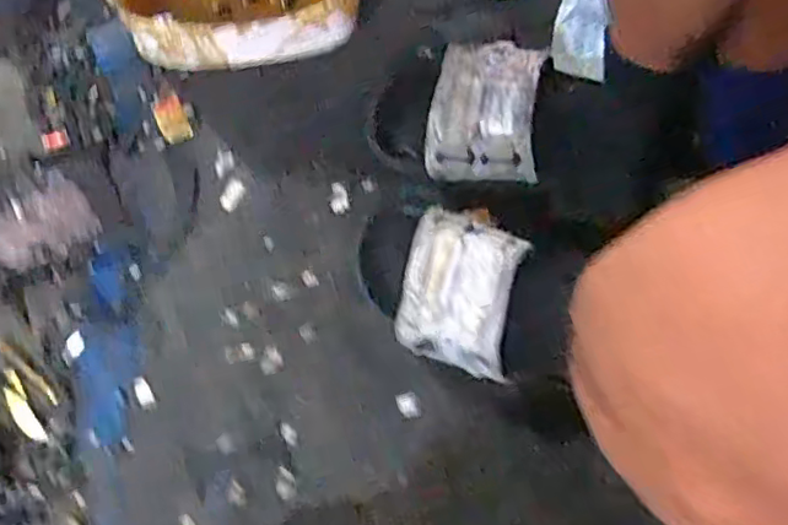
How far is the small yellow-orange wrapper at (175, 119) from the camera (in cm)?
61.6
